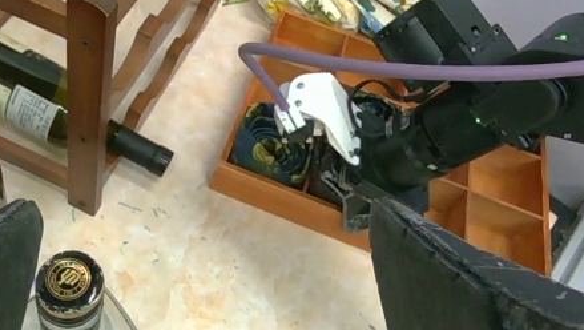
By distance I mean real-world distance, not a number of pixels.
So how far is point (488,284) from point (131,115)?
523 millimetres
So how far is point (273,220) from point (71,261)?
379 millimetres
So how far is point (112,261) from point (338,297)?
221 millimetres
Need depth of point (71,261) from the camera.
230 millimetres
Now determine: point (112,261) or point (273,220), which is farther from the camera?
point (273,220)
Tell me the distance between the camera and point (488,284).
95 millimetres
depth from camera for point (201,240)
565 millimetres
